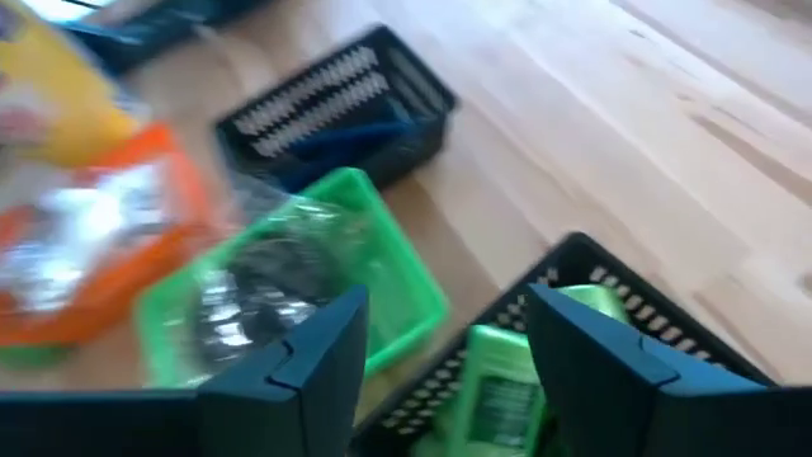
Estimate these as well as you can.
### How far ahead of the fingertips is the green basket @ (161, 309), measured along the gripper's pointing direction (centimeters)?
Approximately 11.6 centimeters

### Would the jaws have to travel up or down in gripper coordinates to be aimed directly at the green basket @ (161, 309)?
Down

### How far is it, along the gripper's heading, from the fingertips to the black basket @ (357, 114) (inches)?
Approximately 10.2 inches

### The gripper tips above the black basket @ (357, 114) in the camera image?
No

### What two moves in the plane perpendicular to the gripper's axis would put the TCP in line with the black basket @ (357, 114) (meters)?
Left: 0.059 meters, up: 0.024 meters

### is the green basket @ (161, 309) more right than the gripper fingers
No

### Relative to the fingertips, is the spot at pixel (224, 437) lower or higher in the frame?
Lower

